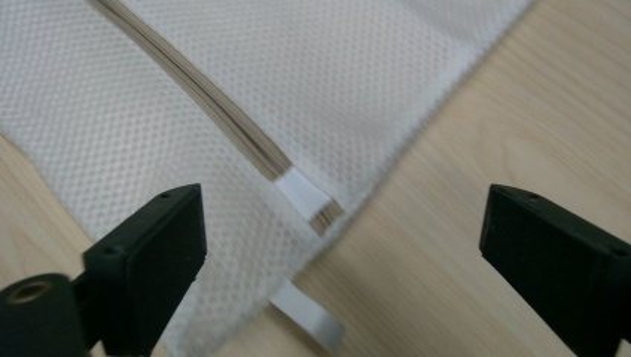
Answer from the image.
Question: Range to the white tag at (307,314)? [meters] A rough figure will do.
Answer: Looks like 0.13 m.

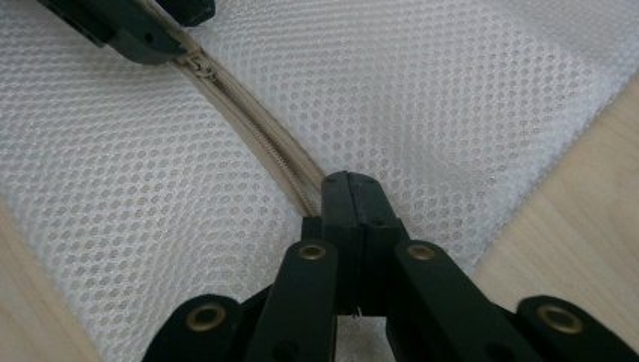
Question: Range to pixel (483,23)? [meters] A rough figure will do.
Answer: Looks like 0.13 m.

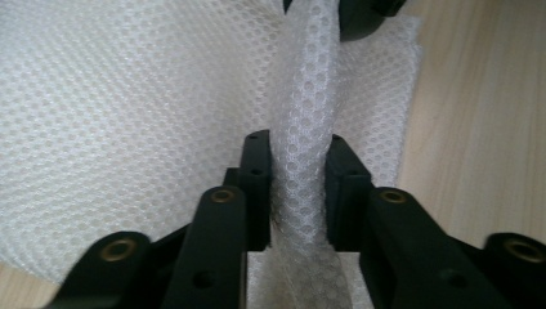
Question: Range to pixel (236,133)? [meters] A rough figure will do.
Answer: Looks like 0.13 m.

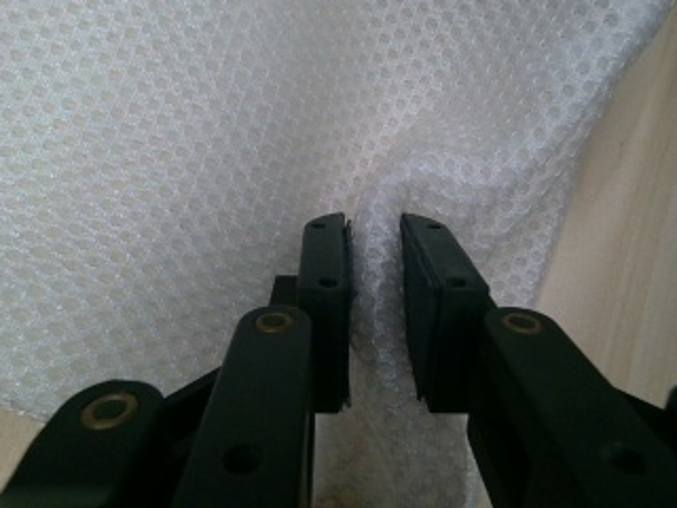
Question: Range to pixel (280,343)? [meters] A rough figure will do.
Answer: Looks like 0.07 m.

